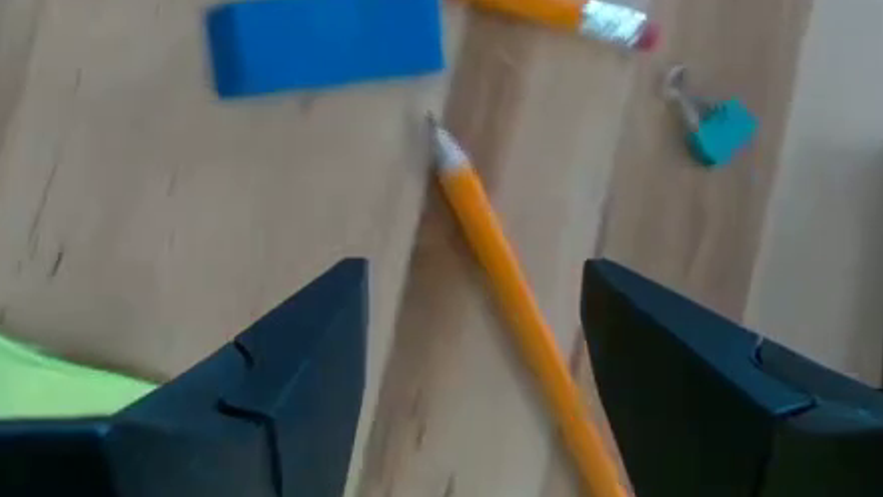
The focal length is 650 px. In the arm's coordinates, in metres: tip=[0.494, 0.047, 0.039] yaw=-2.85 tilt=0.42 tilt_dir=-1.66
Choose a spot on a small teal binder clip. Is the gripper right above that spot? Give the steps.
Small teal binder clip: pixel (717, 127)
Going straight down, the gripper lands at: (441, 258)
Offset right in the picture ≈ 0.068 m
Offset up in the picture ≈ 0.031 m
Picture right, in the arm's axes = (cos(yaw), sin(yaw)) = (cos(-2.85), sin(-2.85)) = (-0.958, -0.287)
Picture up, in the arm's axes = (-sin(yaw), cos(yaw)) = (0.287, -0.958)
Move = offset right × picture right + offset up × picture up = 0.068 × (-0.958, -0.287) + 0.031 × (0.287, -0.958) = (-0.056, -0.049) m
Goal = tip + move = (0.494, 0.047) + (-0.056, -0.049) = (0.438, -0.002) m
Distance to move = √((-0.056)² + (-0.049)²) = 0.074 m
Lined up (within 0.02 m)? 0.074 ≥ 0.02, so no
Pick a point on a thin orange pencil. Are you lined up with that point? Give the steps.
Thin orange pencil: pixel (521, 323)
Going straight down, the gripper lands at: (441, 258)
Offset right in the picture ≈ 0.018 m
Offset up in the picture ≈ -0.015 m
Picture right, in the arm's axes = (cos(yaw), sin(yaw)) = (cos(-2.85), sin(-2.85)) = (-0.958, -0.287)
Picture up, in the arm's axes = (-sin(yaw), cos(yaw)) = (0.287, -0.958)
Move = offset right × picture right + offset up × picture up = 0.018 × (-0.958, -0.287) + (-0.015) × (0.287, -0.958) = (-0.022, 0.009) m
Goal = tip + move = (0.494, 0.047) + (-0.022, 0.009) = (0.472, 0.056) m
Distance to move = √((-0.022)² + 0.009²) = 0.024 m
Lined up (within 0.02 m)? 0.024 ≥ 0.02, so no
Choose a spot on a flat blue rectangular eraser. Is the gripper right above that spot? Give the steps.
Flat blue rectangular eraser: pixel (327, 37)
Going straight down, the gripper lands at: (441, 258)
Offset right in the picture ≈ -0.026 m
Offset up in the picture ≈ 0.048 m
Picture right, in the arm's axes = (cos(yaw), sin(yaw)) = (cos(-2.85), sin(-2.85)) = (-0.958, -0.287)
Picture up, in the arm's axes = (-sin(yaw), cos(yaw)) = (0.287, -0.958)
Move = offset right × picture right + offset up × picture up = -0.026 × (-0.958, -0.287) + 0.048 × (0.287, -0.958) = (0.039, -0.039) m
Goal = tip + move = (0.494, 0.047) + (0.039, -0.039) = (0.533, 0.008) m
Distance to move = √(0.039² + (-0.039)²) = 0.055 m
Lined up (within 0.02 m)? 0.055 ≥ 0.02, so no
